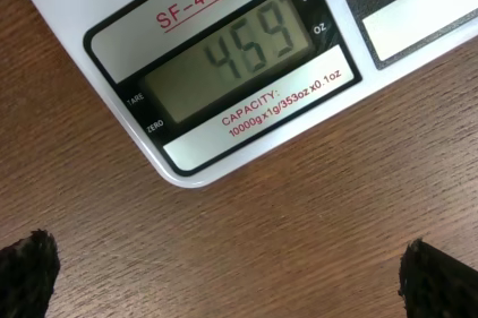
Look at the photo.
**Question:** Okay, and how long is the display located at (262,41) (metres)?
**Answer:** 0.049 m.

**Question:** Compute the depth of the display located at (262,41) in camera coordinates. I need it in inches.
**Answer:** 4.4 in.

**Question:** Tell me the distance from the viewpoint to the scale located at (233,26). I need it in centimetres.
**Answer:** 10.9 cm.

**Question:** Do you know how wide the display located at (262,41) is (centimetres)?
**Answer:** 1.7 cm.

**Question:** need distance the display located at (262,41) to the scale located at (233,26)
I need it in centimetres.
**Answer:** 1.0 cm.

